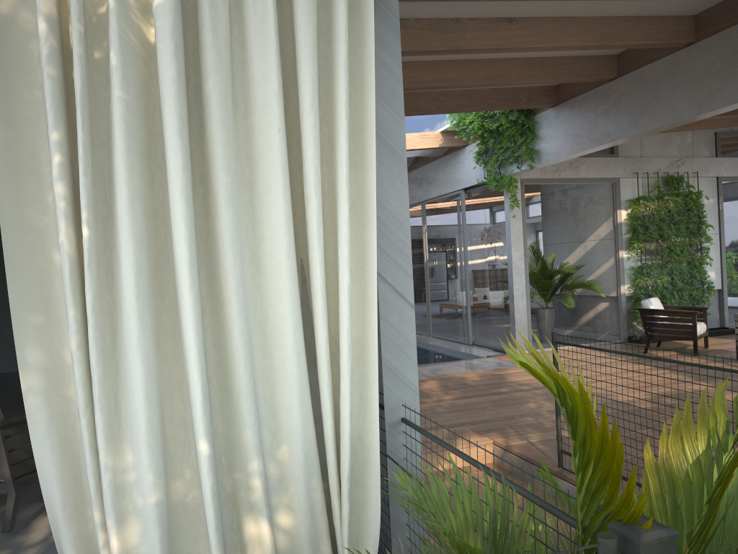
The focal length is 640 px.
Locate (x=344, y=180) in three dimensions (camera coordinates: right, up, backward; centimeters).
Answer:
(-8, 31, -209)

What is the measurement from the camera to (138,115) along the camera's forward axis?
1.90m

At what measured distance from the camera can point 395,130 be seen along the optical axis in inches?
91.9

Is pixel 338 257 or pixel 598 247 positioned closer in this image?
pixel 338 257

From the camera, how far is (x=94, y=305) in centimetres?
183

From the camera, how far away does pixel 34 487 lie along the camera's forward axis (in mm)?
4584

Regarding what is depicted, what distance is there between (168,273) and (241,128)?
52 centimetres

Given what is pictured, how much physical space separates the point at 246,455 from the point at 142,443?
1.07 feet

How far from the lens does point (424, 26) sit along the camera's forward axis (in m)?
5.33

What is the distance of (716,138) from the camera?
35.6 feet

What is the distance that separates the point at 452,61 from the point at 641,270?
17.8 ft

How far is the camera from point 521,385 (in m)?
7.20

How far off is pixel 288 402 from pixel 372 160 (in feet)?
2.77

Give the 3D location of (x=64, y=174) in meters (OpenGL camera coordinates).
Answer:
(-0.88, 0.30, -1.84)

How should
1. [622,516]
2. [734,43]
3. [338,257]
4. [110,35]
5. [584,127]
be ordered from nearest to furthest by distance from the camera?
[622,516] → [110,35] → [338,257] → [734,43] → [584,127]

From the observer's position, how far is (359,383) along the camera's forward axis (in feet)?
7.29

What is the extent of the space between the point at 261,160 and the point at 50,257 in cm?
70

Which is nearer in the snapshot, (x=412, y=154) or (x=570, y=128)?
(x=570, y=128)

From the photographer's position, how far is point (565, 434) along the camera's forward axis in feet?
16.7

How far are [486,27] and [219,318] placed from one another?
14.5 feet

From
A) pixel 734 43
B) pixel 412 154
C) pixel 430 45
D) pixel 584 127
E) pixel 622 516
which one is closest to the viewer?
pixel 622 516

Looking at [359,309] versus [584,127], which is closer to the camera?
[359,309]

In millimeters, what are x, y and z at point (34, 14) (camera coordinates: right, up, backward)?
(-992, 778, -1894)
